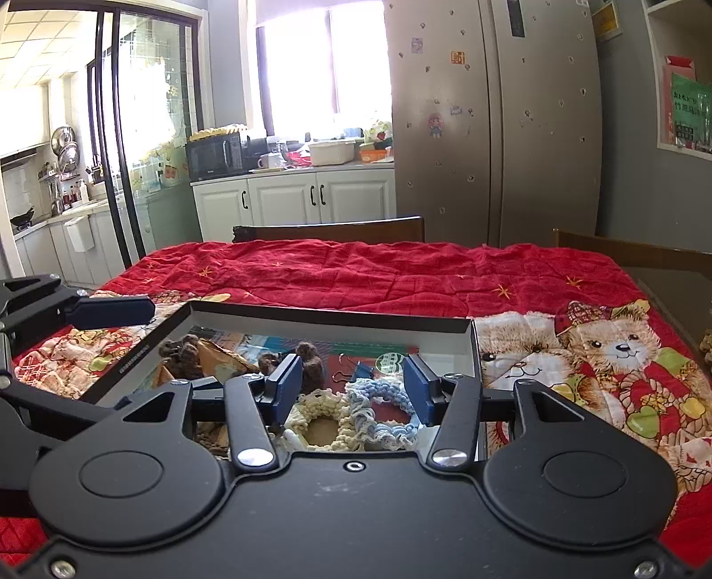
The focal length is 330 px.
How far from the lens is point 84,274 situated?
2391mm

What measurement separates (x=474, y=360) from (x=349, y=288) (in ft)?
0.730

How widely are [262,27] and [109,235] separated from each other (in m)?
1.950

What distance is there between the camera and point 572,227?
1170mm

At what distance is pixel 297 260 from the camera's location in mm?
531

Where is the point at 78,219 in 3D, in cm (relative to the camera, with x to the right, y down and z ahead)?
(-229.5, -50.5, 201.9)

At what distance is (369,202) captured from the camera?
1.715 metres

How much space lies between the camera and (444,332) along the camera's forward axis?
295mm

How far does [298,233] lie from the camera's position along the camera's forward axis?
767mm

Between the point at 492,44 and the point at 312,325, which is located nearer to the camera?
the point at 312,325

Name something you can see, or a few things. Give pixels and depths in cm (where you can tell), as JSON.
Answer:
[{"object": "red tablecloth", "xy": [378, 276], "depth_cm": 45.1}, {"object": "shallow tray", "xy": [329, 317], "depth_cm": 32.2}, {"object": "blue binder clip", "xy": [362, 370]}, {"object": "cream crochet ring", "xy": [321, 413]}]

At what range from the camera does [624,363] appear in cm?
23.8

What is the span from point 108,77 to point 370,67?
1.600 meters

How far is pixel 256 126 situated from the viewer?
2.040 metres

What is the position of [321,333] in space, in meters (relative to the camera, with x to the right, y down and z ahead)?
(-0.032, 0.053, 0.325)

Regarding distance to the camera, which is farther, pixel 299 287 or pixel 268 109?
pixel 268 109

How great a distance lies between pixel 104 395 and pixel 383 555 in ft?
1.026

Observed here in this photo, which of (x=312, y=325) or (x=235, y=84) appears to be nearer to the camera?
(x=312, y=325)
